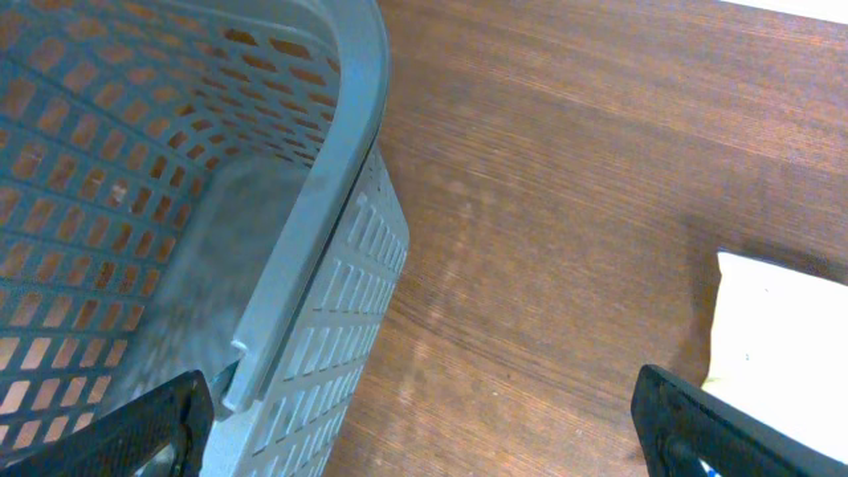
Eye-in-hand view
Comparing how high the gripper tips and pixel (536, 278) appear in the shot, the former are lower.
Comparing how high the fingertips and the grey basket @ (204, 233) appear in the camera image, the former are lower.
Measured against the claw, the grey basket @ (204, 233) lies left.
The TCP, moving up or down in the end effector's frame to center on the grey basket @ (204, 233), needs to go 12 cm down.
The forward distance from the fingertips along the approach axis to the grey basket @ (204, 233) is 33 cm.
